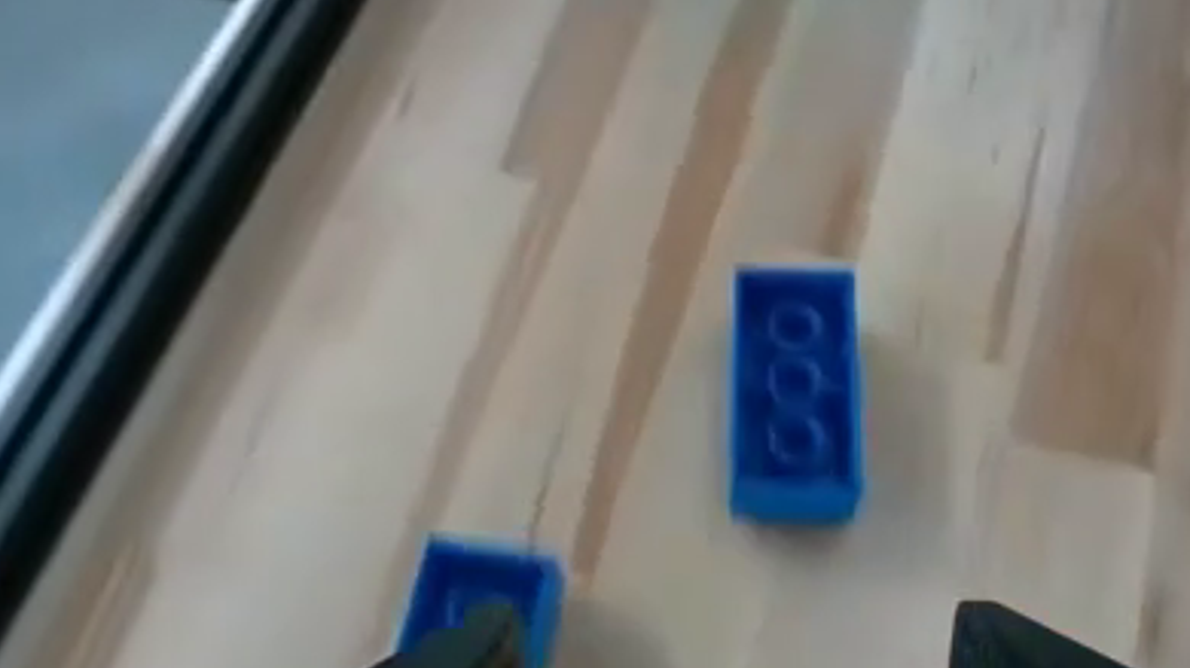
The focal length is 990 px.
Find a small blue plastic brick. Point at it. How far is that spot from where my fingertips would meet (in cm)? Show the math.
Where the fingertips would meet: pixel (757, 651), depth ~ 11.0 cm
Small blue plastic brick: pixel (797, 367), depth ~ 25.2 cm
Forward = object depth - fingertip depth = 25.2 - 11.0 = 14.2 cm
Right of the fingertips ~ 2.3 cm
Down from the fingertips ~ -4.7 cm
Distance = sqrt(forward**2 + right**2 + down**2) = sqrt(14.2**2 + 2.3**2 + (-4.7)**2) = 15.1 cm
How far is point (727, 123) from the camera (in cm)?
31.5
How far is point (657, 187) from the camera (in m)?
0.31
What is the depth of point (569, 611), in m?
0.25
